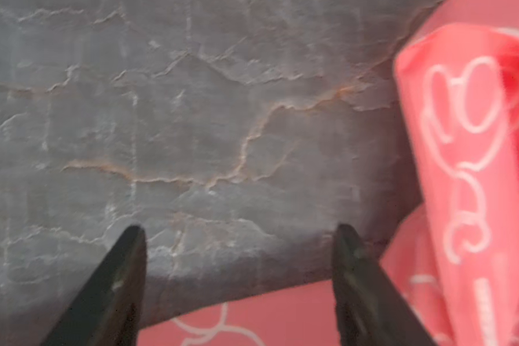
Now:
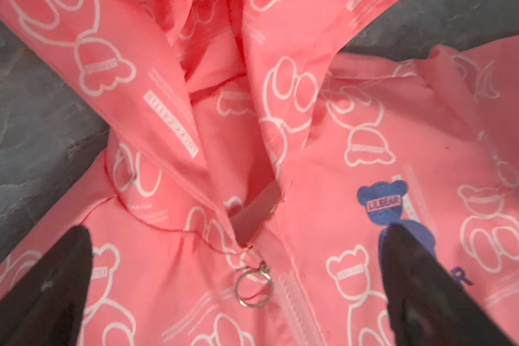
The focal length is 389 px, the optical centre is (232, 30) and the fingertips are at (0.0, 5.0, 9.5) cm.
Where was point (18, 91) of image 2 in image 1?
[310, 133]
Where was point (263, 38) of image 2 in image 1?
out of view
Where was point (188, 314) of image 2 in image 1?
out of view
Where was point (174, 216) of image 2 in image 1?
out of view
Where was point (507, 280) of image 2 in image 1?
out of view
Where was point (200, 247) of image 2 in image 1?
out of view
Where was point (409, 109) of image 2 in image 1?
out of view
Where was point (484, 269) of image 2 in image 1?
out of view
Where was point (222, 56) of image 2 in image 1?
out of view
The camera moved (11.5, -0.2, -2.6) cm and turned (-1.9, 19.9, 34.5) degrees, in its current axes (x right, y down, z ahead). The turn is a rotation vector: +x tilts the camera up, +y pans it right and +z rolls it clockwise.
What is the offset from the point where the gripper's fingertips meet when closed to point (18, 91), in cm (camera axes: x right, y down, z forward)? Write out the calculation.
Same point in image 1: (310, 133)
Lens distortion: small
With the camera's turn undone = (310, 133) rotated by (1.9, -19.9, -34.5) degrees = (221, 96)
Parallax in x = 221 - 18 = 203 px
Pixels from centre = 221 - 232 = -11 px
Depth = (focal length * move right - pixels from centre * move ahead) / parallax = (389 * 11.5 - (-11) * (-2.6)) / 203 = (4473.5 - 28.6) / 203 = 4444.9 / 203 = 21.9 cm
Right of the camera ~ -12.0 cm
Down from the camera ~ 3.2 cm
From the fingertips = (right, down, depth) - fingertips = (-12.0, 3.2, 21.9) - (0.0, 5.0, 9.5) = (-12.0, -1.8, 12.4) cm
Is that point where the fingertips would close? no
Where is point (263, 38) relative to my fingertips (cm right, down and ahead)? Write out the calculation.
Same point in image 1: out of view, so can't triangulate
Depth by eye ~ 23.5 cm
Right of the camera = (x - centre x) * depth / focal length = (263 - 232) * 23.5 / 389 = 1.9 cm
Down from the camera = (y - centre y) * depth / focal length = (38 - 30) * 23.5 / 389 = 0.5 cm
From the fingertips = (right, down, depth) - fingertips = (1.9, 0.5, 23.5) - (0.0, 5.0, 9.5) = (1.9, -4.5, 14.0) cm
Is that point where the fingertips would close? no
